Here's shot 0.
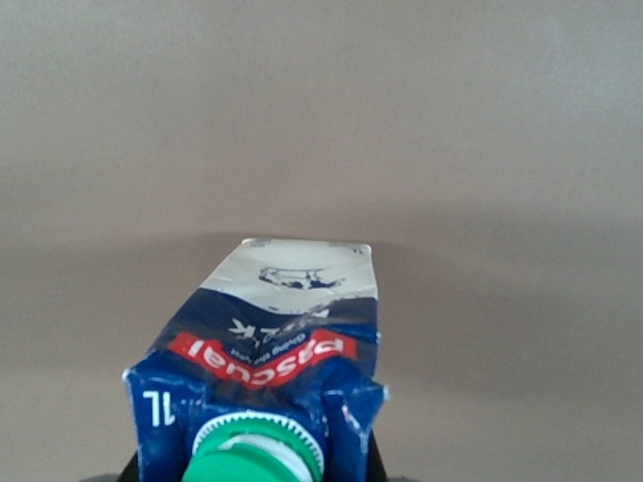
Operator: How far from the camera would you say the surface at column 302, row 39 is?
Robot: Looks like 316 millimetres.
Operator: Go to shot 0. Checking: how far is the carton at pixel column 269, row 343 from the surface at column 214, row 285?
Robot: About 55 millimetres, straight-line.
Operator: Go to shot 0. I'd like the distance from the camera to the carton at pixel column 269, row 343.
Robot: About 135 millimetres.
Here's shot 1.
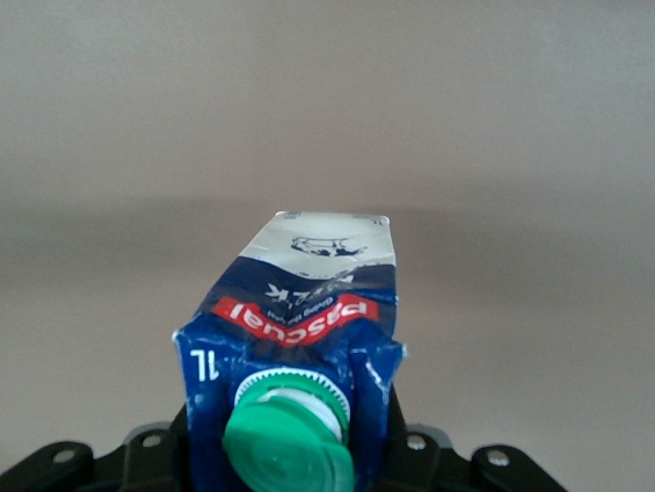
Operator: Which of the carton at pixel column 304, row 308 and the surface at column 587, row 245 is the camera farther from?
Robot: I think the surface at column 587, row 245.
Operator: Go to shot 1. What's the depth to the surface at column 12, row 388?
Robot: About 569 millimetres.
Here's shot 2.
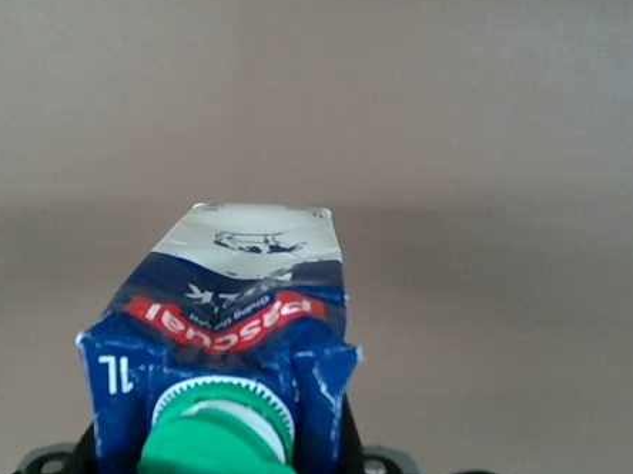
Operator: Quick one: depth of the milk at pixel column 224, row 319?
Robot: Around 123 millimetres.
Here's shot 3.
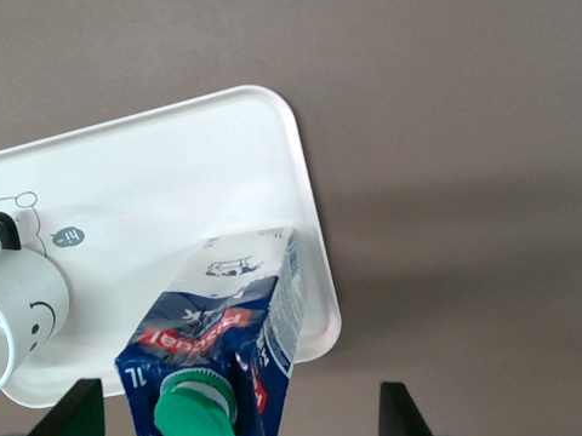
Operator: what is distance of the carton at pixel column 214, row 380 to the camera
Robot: Depth: 183 millimetres.
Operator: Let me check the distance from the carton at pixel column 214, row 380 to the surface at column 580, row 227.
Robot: I'd say 307 millimetres.
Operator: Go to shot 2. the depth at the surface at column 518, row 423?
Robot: Looks like 630 millimetres.
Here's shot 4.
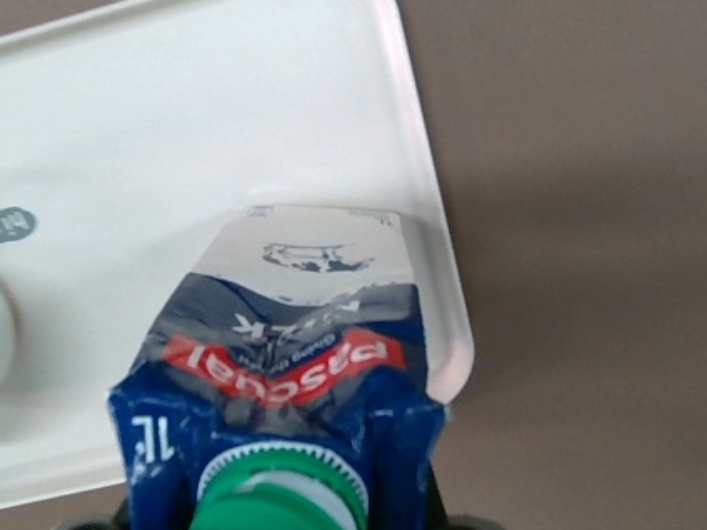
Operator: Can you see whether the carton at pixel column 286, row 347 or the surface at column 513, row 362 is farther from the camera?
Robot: The surface at column 513, row 362 is the more distant one.
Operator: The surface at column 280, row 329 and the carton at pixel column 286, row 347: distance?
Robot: About 9 millimetres apart.
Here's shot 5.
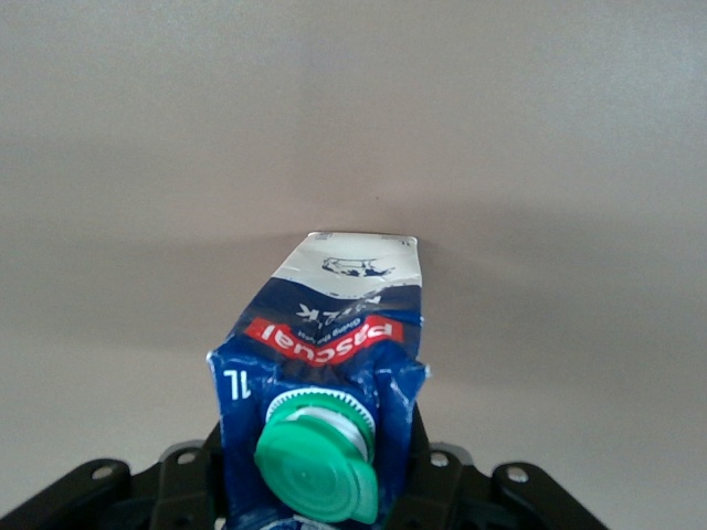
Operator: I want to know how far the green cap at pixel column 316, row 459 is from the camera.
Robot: 103 millimetres, roughly.
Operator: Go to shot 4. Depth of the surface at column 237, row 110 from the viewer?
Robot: It's 290 millimetres away.
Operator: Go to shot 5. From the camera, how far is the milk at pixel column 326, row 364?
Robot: It's about 122 millimetres away.
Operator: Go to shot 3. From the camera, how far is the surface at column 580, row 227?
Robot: 355 millimetres.
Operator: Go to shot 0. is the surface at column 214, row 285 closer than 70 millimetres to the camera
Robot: no
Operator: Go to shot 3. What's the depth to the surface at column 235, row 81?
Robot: Looks like 345 millimetres.
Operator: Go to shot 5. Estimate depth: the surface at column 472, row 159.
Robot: Around 278 millimetres.
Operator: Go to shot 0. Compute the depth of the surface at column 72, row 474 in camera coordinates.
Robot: Around 387 millimetres.
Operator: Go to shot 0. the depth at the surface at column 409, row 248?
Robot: The depth is 353 millimetres.
